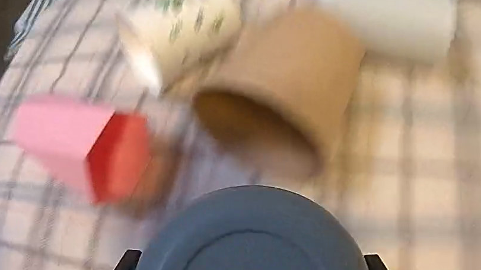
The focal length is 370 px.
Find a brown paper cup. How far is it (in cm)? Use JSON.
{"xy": [281, 99], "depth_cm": 16.8}
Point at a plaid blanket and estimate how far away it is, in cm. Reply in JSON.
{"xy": [465, 172], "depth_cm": 22.7}
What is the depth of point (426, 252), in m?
0.208
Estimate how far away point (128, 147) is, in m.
0.228
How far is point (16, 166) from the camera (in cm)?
26.6
